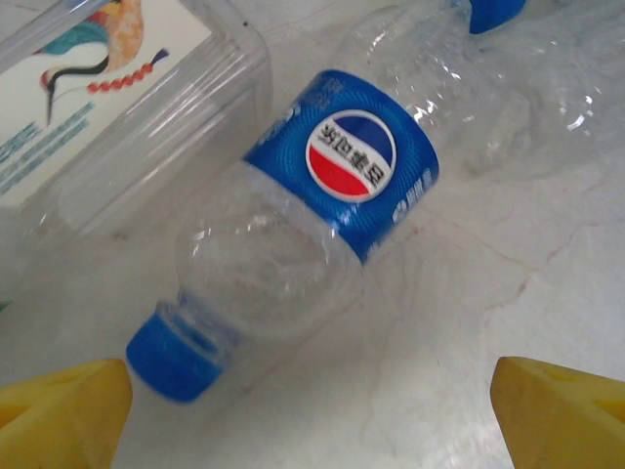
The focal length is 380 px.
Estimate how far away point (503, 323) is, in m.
0.164
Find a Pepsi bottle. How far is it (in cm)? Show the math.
Location: (274, 248)
Edges: (132, 365), (477, 48)
Apparent size = sqrt((477 - 132)**2 + (365 - 48)**2) = 469 px
True size ~ 14.9 cm
Distance from the camera = focal length * true size / apparent size = 380 * 14.9 / 469 = 12.1 cm
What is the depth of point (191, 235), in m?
0.114
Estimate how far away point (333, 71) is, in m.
0.120
